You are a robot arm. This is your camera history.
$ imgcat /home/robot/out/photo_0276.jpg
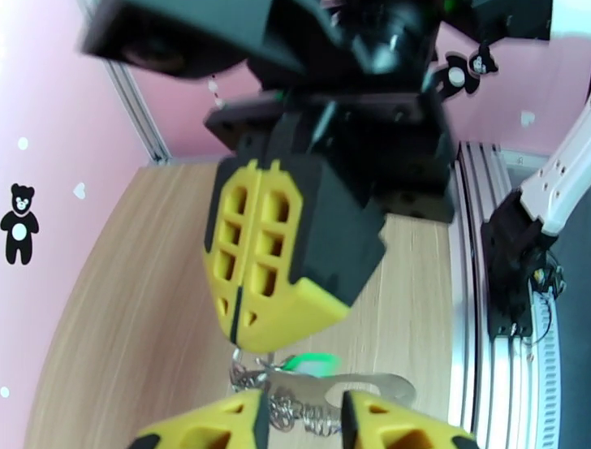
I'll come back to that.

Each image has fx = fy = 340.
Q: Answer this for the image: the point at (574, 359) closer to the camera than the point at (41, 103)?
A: Yes.
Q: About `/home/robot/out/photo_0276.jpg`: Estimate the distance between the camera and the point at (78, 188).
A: 23.9 inches.
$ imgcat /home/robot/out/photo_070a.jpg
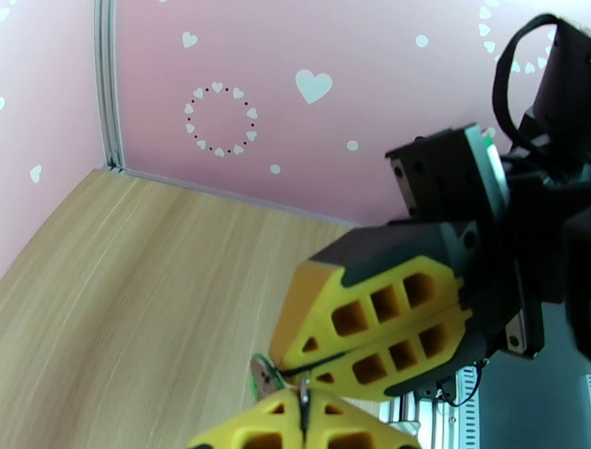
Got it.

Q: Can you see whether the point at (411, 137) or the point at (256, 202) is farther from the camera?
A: The point at (256, 202).
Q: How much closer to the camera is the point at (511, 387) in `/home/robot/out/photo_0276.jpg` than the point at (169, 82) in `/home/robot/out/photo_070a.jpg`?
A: 12.5 inches.
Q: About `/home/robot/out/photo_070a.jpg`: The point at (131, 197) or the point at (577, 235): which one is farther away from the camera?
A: The point at (131, 197).
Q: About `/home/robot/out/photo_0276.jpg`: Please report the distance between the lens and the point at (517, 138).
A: 22.7 inches.
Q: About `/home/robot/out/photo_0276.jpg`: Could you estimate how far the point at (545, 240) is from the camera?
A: 12.5 inches.
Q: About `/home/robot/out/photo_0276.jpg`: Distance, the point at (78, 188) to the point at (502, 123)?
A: 35.0 inches.
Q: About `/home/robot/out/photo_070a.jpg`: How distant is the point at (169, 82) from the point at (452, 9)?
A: 22.8 inches.
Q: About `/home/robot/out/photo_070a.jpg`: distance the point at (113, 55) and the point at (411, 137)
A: 26.6 inches.
